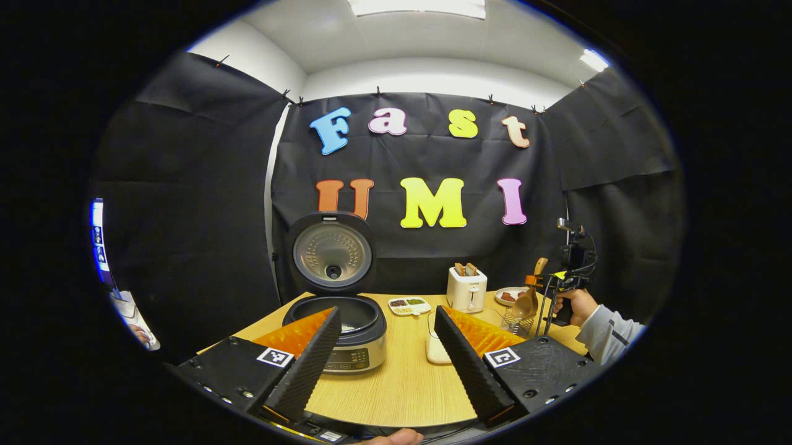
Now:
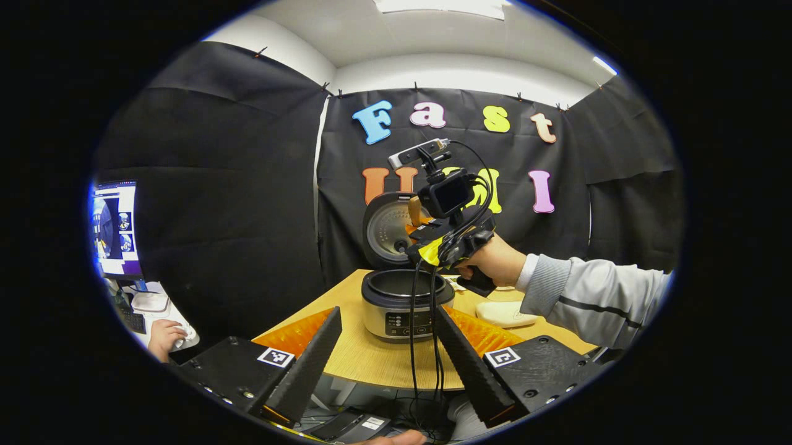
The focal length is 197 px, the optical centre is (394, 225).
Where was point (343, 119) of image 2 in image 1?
[301, 128]
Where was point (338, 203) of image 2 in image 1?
[291, 218]
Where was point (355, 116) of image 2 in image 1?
[312, 125]
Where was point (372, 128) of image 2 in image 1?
[328, 138]
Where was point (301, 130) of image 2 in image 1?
[256, 140]
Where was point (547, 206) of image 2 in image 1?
[519, 217]
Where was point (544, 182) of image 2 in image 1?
[515, 190]
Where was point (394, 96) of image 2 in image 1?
[354, 102]
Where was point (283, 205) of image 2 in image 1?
[235, 220]
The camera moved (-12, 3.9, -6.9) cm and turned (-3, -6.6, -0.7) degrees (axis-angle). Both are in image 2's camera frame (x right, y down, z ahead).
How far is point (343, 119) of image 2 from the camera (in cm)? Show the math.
In image 1: (301, 128)
Lens distortion: too large to triangulate
Depth: about 106.3 cm
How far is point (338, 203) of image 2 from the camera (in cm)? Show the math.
In image 1: (291, 218)
Lens distortion: too large to triangulate
Depth: about 105.6 cm
